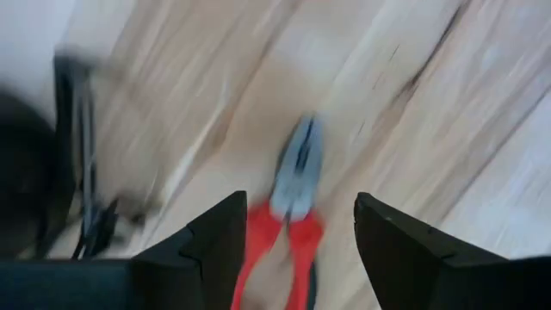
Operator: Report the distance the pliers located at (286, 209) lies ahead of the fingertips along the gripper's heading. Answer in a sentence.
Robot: In the pointing direction, the distance still to close between the jaws and the pliers located at (286, 209) is 1.4 in.
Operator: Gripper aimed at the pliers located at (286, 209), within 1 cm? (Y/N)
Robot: N
